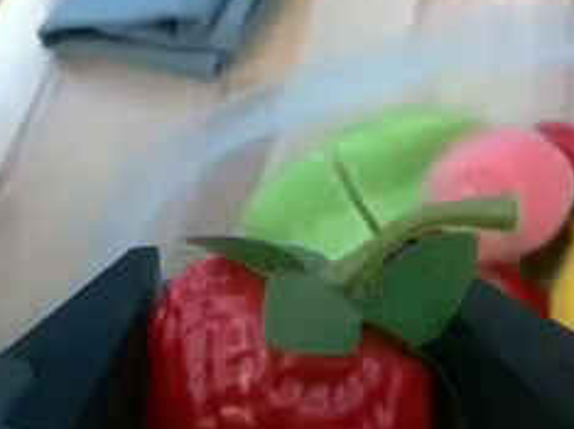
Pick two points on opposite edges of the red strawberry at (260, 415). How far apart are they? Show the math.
Actual size ≈ 2.9 cm
Edges: (148, 412), (430, 421)
Apparent size = √((430 - 148)² + (421 - 412)²) = 282 px
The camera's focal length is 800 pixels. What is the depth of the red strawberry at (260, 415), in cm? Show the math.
Depth = focal length · actual size / apparent size = 800 · 2.9 / 282 = 8.2 cm
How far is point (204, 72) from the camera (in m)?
0.33
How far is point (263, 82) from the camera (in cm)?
31.6
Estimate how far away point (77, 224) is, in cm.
31.7
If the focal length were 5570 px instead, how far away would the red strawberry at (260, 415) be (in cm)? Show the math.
Depth = focal length · actual size / apparent size = 5570 · 2.9 / 282 = 57.3 cm
